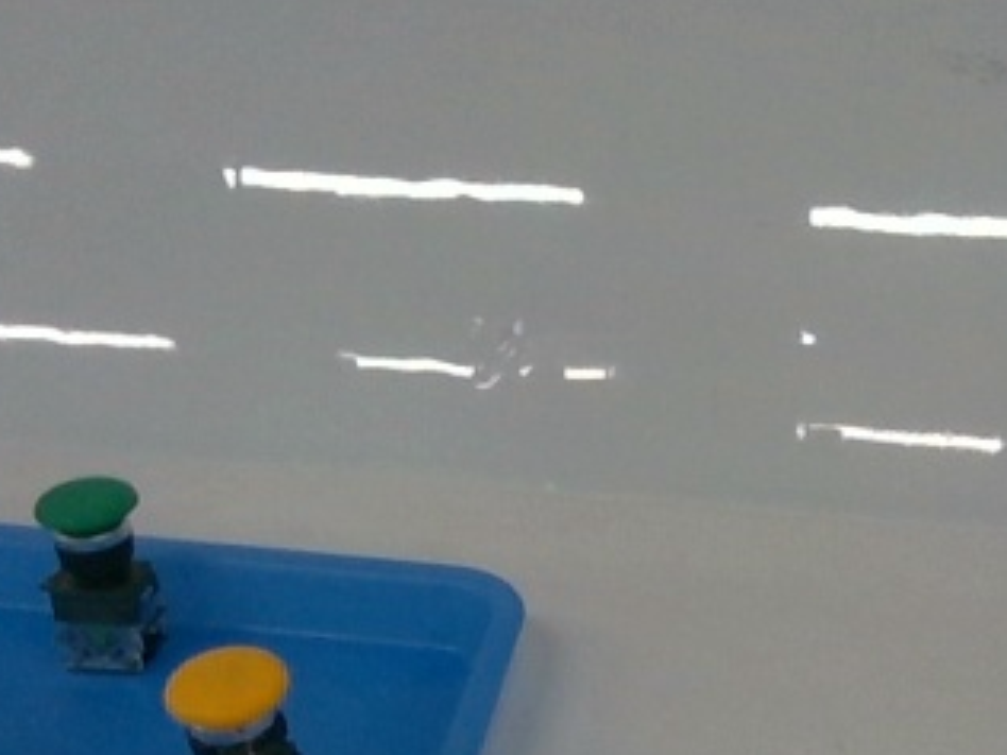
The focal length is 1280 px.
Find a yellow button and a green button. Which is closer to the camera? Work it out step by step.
Yellow button: pixel (231, 686), depth ~ 40.7 cm
Green button: pixel (87, 508), depth ~ 49.3 cm
Comparison: 40.7 < 49.3
Closer: yellow button
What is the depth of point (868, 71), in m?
0.668
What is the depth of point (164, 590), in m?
0.550
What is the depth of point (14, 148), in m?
0.697
